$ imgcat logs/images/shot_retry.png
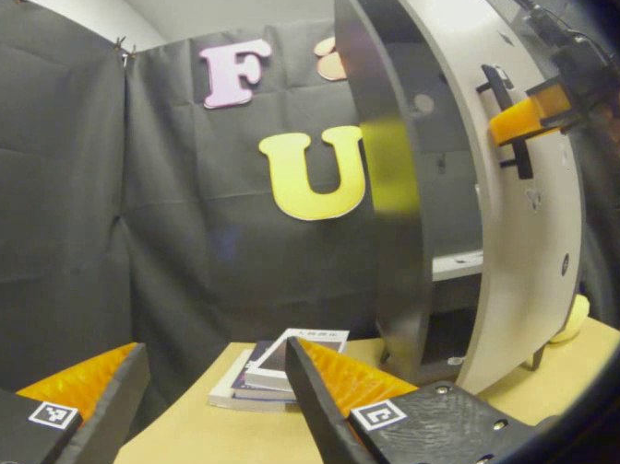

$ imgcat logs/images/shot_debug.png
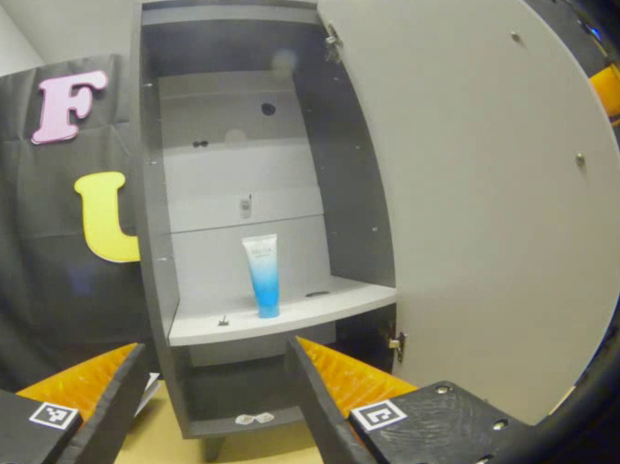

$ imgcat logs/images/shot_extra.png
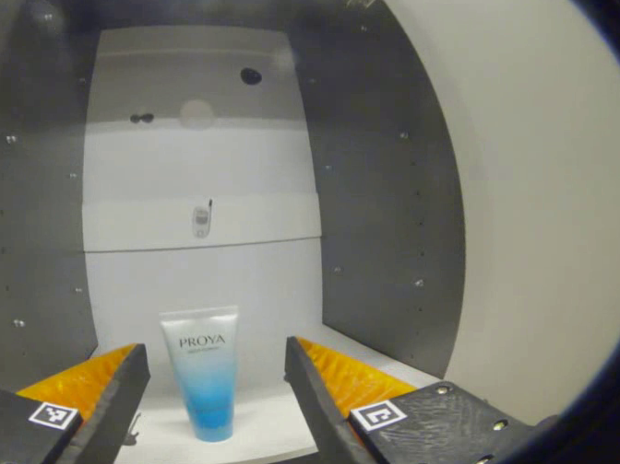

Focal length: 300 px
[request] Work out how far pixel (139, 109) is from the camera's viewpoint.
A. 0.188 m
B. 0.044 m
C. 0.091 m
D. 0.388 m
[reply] D.
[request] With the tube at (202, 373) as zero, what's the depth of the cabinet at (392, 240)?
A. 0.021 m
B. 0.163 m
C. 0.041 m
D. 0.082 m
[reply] B.
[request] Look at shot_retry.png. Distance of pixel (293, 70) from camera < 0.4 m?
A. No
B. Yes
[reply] A.
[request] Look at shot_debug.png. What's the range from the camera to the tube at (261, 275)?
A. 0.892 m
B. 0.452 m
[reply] B.
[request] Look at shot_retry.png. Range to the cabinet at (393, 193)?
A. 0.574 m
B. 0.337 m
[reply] A.
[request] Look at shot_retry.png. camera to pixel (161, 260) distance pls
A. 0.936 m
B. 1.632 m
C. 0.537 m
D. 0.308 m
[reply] A.
